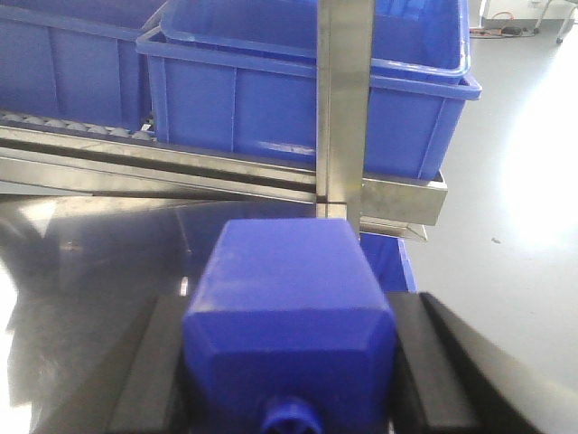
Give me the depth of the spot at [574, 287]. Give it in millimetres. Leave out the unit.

1606

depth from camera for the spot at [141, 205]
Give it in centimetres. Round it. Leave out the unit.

64

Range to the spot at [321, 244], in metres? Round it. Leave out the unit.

0.11

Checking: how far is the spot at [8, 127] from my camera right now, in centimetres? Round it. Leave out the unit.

66

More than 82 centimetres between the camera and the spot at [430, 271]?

yes

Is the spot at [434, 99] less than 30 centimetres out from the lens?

no

